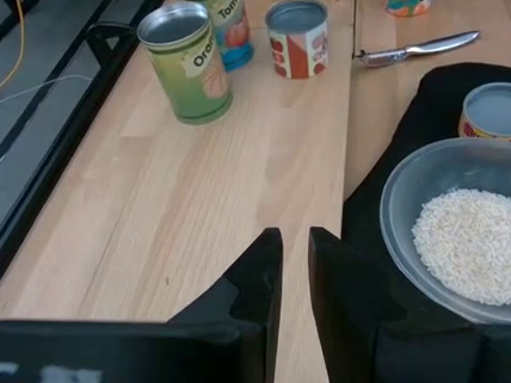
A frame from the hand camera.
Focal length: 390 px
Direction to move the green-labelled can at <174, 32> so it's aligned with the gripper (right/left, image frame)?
right
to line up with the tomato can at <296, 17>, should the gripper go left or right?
right
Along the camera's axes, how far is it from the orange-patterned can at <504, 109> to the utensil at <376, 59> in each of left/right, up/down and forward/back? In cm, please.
left by 7.7cm, up by 8.3cm and forward by 12.6cm
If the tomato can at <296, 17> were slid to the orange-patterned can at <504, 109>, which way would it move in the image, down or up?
down
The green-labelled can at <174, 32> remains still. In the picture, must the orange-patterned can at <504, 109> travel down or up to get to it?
up
